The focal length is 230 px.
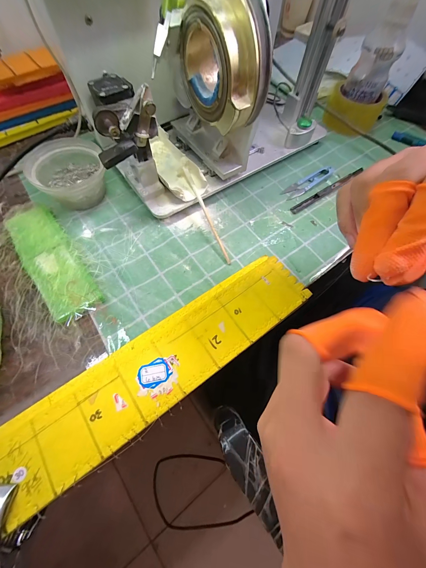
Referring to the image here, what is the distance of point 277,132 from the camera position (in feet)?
1.338

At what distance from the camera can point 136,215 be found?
0.344 meters

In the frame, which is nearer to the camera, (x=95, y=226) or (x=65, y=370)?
(x=65, y=370)

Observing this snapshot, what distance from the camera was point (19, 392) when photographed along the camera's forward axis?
0.240 meters

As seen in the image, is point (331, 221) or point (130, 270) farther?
point (331, 221)

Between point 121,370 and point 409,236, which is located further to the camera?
point 121,370

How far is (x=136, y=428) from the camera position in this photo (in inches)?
8.22

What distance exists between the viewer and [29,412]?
0.216 meters

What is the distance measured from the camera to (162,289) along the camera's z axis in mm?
293

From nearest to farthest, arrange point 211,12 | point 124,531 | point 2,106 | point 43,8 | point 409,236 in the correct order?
point 409,236 → point 211,12 → point 43,8 → point 2,106 → point 124,531

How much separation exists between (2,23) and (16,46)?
0.025 meters

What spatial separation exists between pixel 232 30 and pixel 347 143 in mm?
328

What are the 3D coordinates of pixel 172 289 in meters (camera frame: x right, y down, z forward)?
(-0.051, 0.007, 0.294)

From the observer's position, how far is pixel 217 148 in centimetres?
34.4

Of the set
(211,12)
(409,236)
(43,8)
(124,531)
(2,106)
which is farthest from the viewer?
(124,531)

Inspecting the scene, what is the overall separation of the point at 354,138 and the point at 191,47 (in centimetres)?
34.0

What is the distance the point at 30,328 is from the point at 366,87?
0.623 meters

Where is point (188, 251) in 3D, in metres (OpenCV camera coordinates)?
(-0.034, -0.044, 0.318)

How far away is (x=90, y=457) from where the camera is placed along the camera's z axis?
19.8cm

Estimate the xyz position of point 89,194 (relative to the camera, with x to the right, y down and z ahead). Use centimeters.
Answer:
(-17.3, -12.6, 32.9)

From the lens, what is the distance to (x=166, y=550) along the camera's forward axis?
2.207 feet

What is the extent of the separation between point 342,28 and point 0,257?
53.0cm

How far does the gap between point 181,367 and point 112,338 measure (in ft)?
0.292
